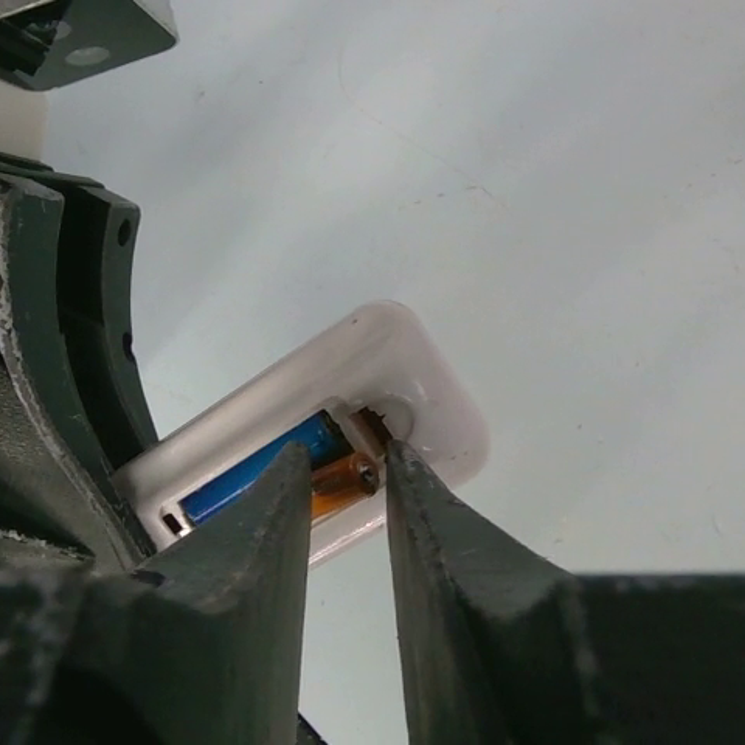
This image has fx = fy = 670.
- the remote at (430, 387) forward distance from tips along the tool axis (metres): 0.014
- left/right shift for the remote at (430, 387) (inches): right by 0.8
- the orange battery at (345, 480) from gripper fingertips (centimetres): 0.7
